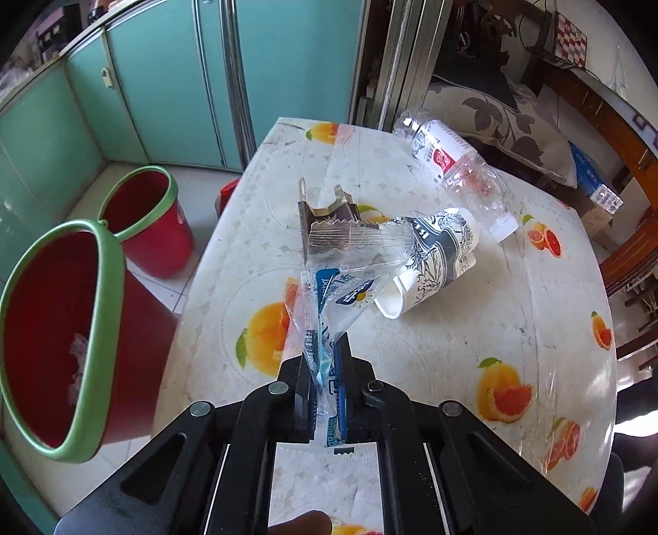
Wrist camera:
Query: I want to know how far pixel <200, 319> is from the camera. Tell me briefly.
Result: Roughly 16.5 cm from the viewpoint.
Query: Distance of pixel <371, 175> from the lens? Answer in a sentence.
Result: I'd say 24.5 cm.
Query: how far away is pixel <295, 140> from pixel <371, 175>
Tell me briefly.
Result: Approximately 10.0 cm.
